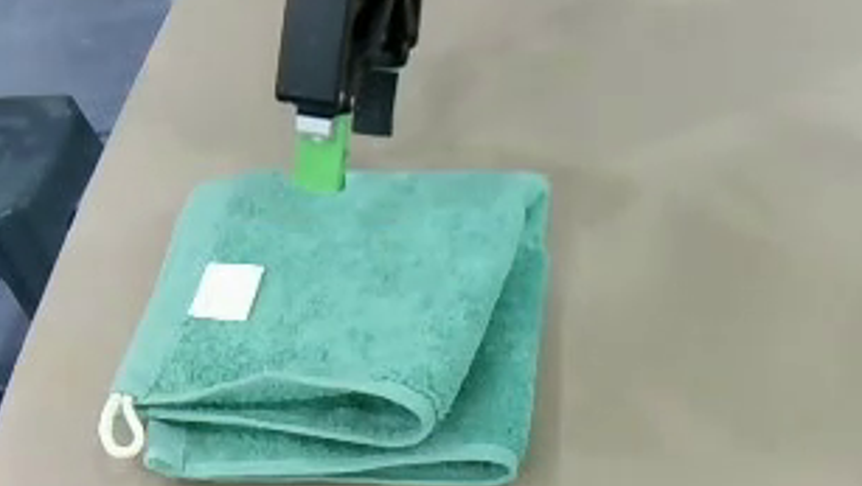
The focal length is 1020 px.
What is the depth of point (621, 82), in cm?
57.9
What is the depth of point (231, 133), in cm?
56.5
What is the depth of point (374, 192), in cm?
50.2
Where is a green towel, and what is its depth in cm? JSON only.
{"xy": [380, 358], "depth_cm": 43.5}
